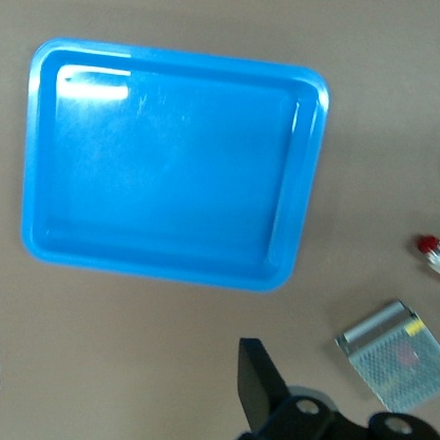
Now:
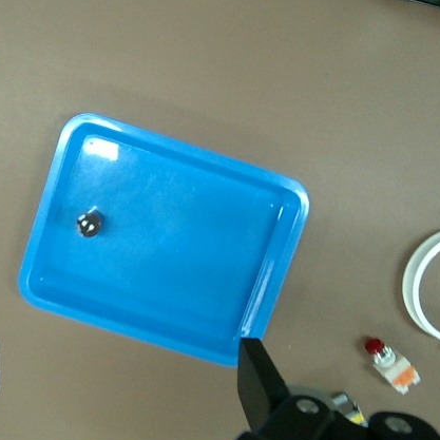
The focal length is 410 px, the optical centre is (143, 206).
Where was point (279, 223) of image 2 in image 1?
[296, 123]
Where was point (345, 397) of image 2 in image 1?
[400, 304]
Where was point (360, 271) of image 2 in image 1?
[401, 163]
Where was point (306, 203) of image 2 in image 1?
[325, 93]
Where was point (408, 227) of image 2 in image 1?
out of view
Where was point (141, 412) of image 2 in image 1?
[179, 350]
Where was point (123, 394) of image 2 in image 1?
[157, 335]
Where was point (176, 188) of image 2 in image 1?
[172, 106]
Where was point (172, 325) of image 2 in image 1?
[195, 257]
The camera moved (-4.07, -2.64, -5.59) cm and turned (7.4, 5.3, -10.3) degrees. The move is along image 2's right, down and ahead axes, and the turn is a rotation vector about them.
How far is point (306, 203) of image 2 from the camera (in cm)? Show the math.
Same point in image 1: (325, 93)
Lens distortion: small
With the camera's turn undone = (325, 93) rotated by (-7.4, -5.3, 10.3) degrees = (290, 180)
Parallax in y = 180 - 203 = -23 px
Pixels from centre = 180 - 206 = -26 px
Depth = (focal length * move down - pixels from centre * move ahead) / parallax = (410 * (-2.64) - (-26) * (-5.59)) / (-23) = (-1082.4 - 145.34) / (-23) = -1227.74 / (-23) = 53.4 cm
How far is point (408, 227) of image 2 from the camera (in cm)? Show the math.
Same point in image 1: out of view, so can't triangulate
Depth by eye ~ 56.5 cm
